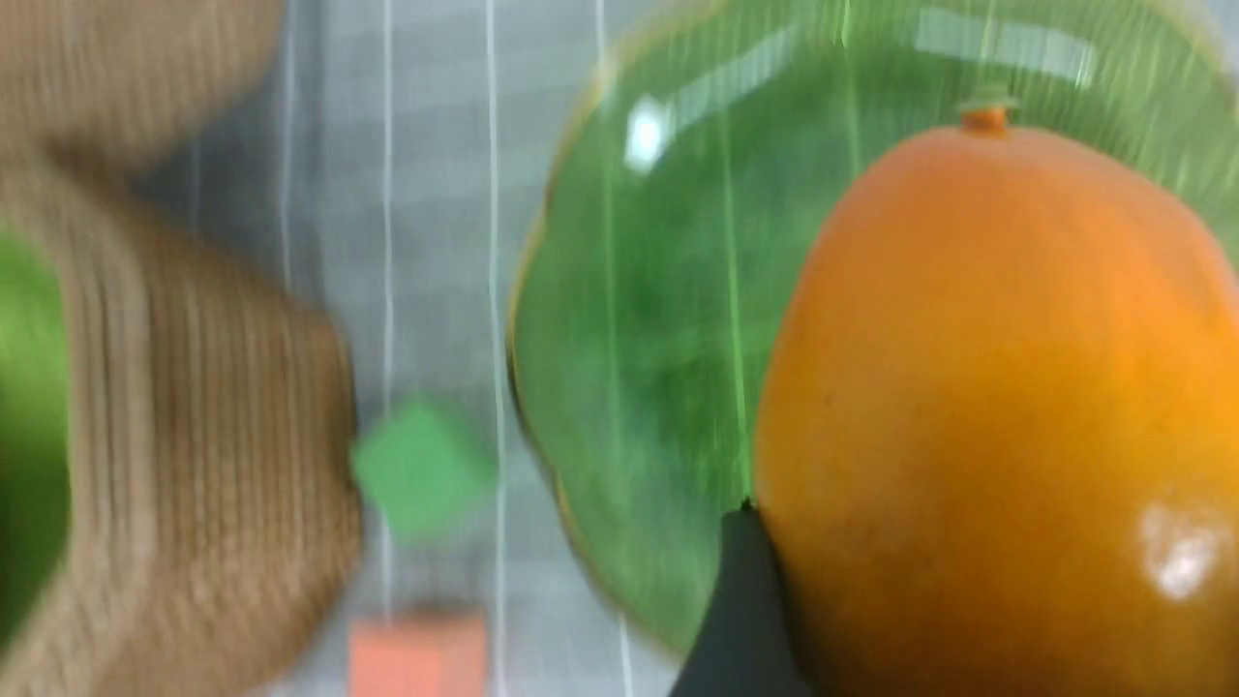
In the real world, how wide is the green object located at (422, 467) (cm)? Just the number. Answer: 4.2
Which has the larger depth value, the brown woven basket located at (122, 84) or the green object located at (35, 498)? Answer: green object
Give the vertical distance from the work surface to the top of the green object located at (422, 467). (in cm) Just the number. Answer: 3.4
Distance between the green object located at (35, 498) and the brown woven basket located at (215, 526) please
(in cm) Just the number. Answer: 17.1
